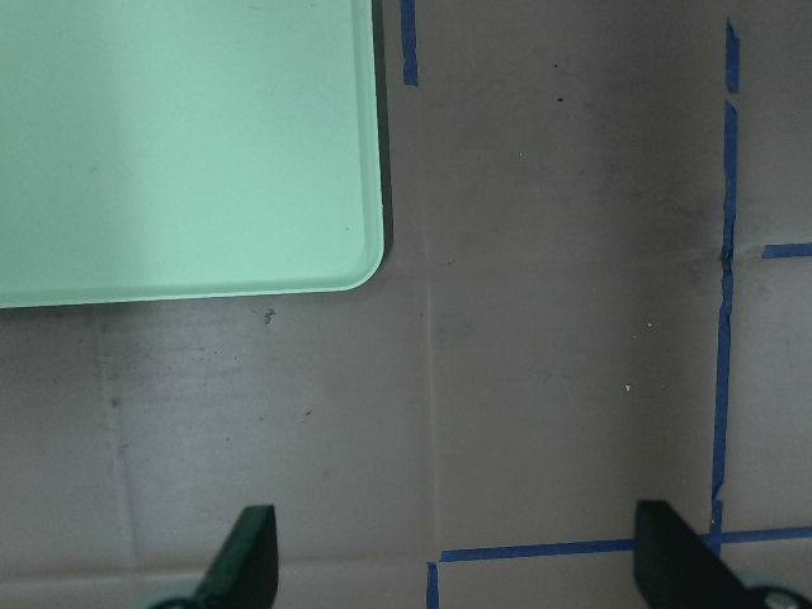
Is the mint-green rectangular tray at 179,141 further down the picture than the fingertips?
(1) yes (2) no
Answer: (2)
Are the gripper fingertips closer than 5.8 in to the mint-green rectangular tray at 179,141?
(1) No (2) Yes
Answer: (1)
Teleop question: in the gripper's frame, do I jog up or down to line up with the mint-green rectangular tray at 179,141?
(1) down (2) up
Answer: (2)
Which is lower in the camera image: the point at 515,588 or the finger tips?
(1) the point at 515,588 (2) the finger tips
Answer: (1)
